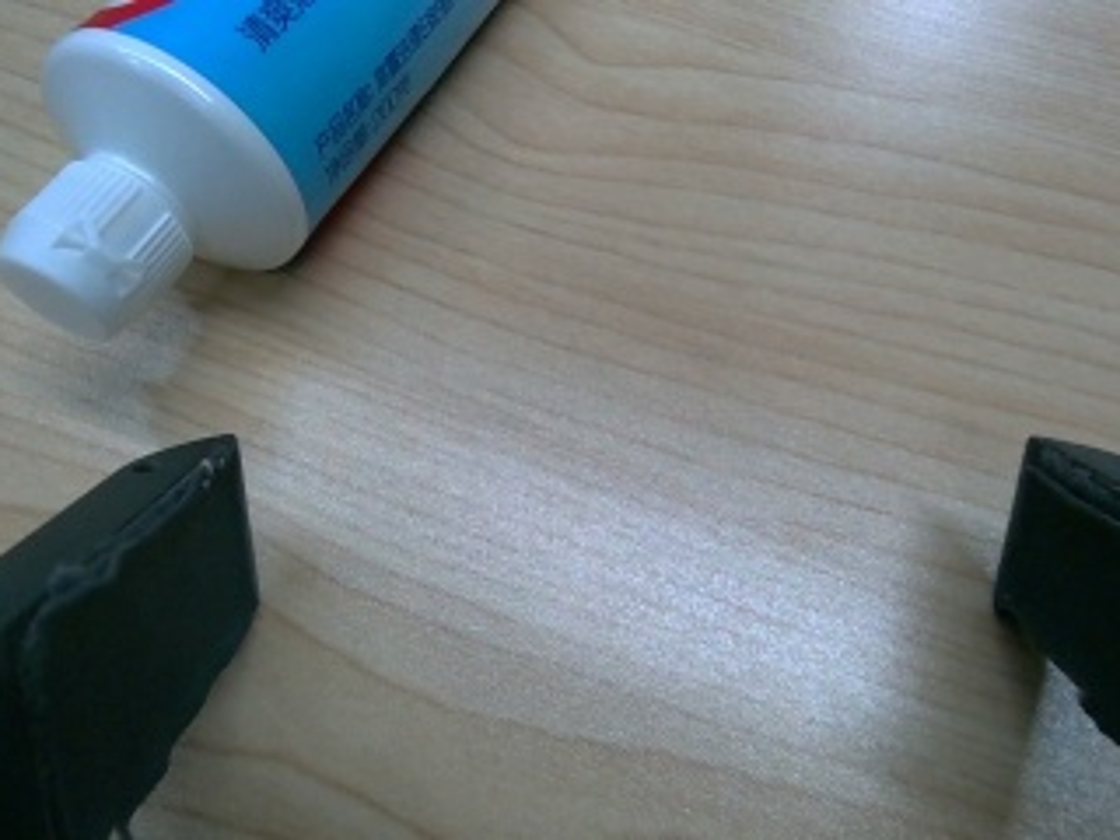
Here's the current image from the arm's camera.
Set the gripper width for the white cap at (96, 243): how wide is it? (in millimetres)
The width across the white cap at (96, 243) works out to 21mm.

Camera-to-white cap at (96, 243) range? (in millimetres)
The z-distance from the camera to the white cap at (96, 243) is 91mm.

